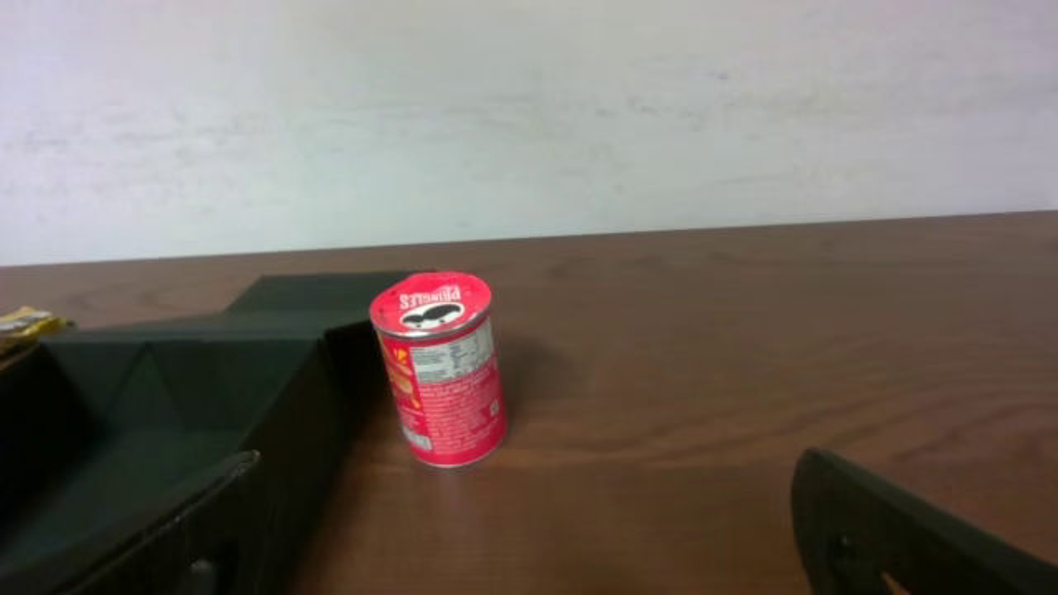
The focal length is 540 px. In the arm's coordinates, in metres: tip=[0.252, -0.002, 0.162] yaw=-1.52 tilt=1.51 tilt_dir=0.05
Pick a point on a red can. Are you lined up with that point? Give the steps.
Red can: at (432, 311)
Where the gripper would land if lowered straight down: below the image
Error right in the image ≈ -0.060 m
Error up in the image ≈ 0.195 m
Image right, in the arm's axes = (cos(yaw), sin(yaw)) = (cos(-1.52), sin(-1.52)) = (0.051, -0.999)
Image up, in the arm's axes = (-sin(yaw), cos(yaw)) = (0.999, 0.051)
Move = error right × image right + error up × image up = -0.060 × (0.051, -0.999) + 0.195 × (0.999, 0.051) = (0.192, 0.070) m
Goal = tip + move = (0.252, -0.002) + (0.192, 0.070) = (0.444, 0.068) m
Length of the move = √(0.192² + 0.070²) = 0.204 m
Lined up (within 0.02 m)? 0.204 ≥ 0.02, so no
